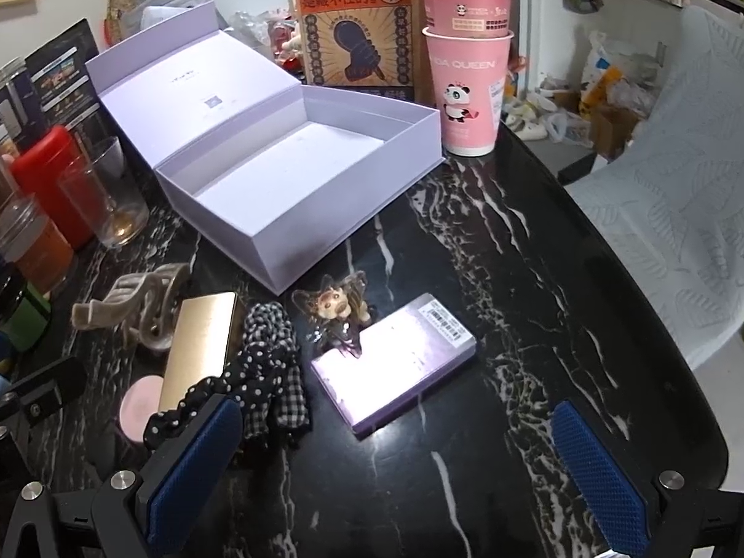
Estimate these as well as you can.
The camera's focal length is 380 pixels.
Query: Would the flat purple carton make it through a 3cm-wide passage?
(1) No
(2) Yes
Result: 1
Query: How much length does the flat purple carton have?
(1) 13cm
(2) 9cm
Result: 2
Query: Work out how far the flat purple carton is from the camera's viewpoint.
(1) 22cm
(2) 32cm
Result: 1
